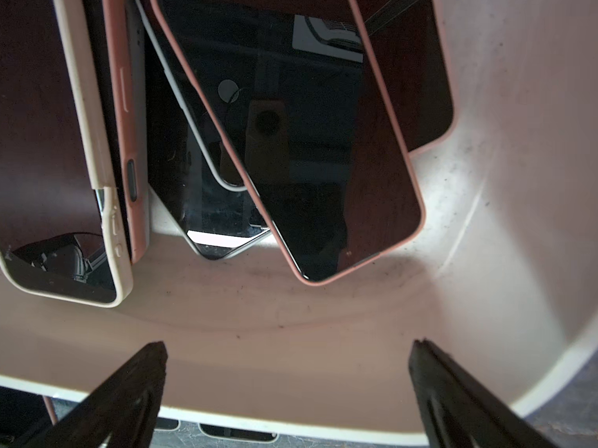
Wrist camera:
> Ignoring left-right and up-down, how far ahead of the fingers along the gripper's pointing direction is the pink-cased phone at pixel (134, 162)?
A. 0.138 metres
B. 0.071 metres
B
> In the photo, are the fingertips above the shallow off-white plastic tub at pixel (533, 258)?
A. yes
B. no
B
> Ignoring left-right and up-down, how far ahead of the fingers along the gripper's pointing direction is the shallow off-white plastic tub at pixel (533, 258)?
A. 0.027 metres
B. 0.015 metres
A
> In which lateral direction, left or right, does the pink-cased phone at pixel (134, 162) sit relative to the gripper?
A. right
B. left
B
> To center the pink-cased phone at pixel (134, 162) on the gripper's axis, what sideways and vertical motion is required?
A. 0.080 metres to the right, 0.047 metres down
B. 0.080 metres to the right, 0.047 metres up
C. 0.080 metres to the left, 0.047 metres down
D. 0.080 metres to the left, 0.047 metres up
D
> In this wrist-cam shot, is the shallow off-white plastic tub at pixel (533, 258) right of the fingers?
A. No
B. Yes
B
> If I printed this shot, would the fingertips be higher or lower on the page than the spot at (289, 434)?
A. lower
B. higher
B
